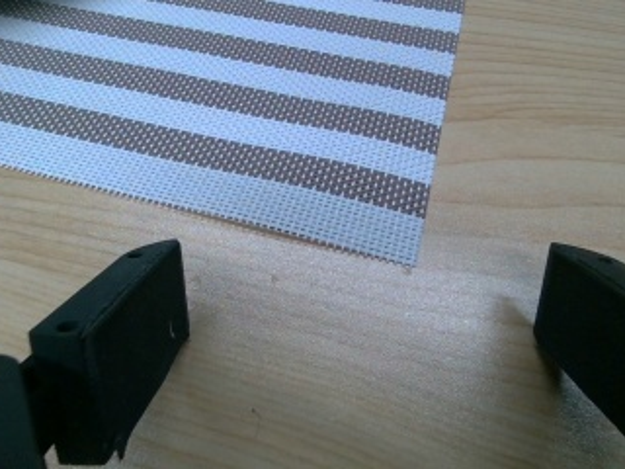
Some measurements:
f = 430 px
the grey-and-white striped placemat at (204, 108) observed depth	13.4 centimetres
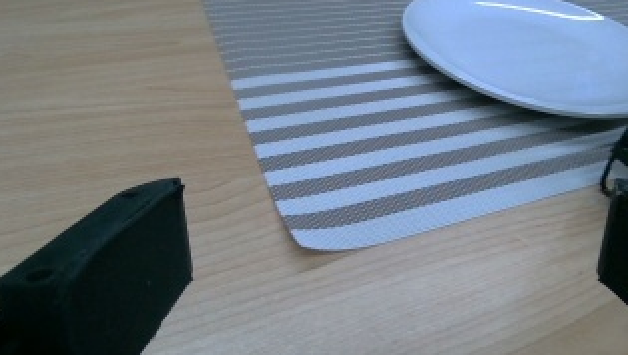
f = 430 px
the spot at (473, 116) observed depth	26.7 centimetres
